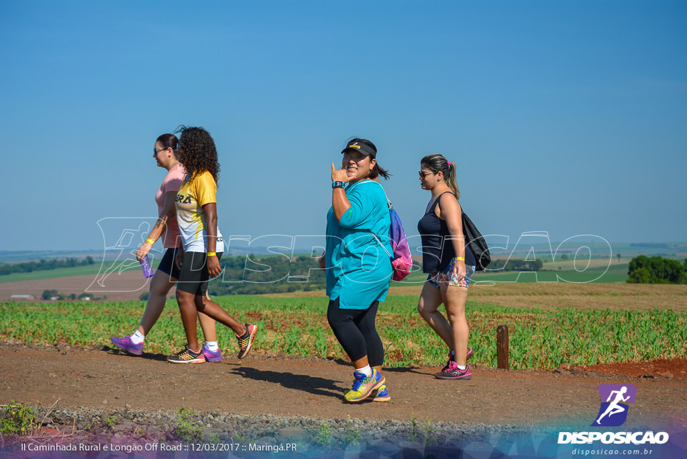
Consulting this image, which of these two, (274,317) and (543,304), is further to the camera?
(543,304)

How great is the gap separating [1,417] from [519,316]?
1170cm

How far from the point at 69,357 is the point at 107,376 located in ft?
4.31

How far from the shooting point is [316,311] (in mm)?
13812

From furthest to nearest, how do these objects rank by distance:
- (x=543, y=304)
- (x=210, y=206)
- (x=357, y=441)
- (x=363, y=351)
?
(x=543, y=304) → (x=210, y=206) → (x=363, y=351) → (x=357, y=441)

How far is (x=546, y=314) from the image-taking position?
13.8 m

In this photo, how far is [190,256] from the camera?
19.4 ft

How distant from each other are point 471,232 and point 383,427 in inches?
91.1

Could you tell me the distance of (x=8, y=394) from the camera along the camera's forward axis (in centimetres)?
473

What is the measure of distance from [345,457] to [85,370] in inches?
131

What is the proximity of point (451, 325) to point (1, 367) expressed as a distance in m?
4.34

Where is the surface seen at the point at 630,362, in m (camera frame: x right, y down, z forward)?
(3.86, 1.78, 8.09)

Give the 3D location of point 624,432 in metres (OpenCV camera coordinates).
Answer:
(1.87, 1.34, 4.00)

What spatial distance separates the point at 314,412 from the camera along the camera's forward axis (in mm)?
4391

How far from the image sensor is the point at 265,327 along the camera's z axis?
1079cm

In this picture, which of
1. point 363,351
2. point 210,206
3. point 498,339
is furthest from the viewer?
point 498,339

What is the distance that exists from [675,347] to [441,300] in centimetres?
468

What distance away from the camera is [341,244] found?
182 inches

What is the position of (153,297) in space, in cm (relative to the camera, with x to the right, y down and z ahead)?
(-204, 73, 648)

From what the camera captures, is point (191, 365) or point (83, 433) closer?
point (83, 433)

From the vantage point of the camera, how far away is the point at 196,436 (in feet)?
12.8

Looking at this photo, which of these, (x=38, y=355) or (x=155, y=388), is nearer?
(x=155, y=388)

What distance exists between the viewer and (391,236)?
4875mm
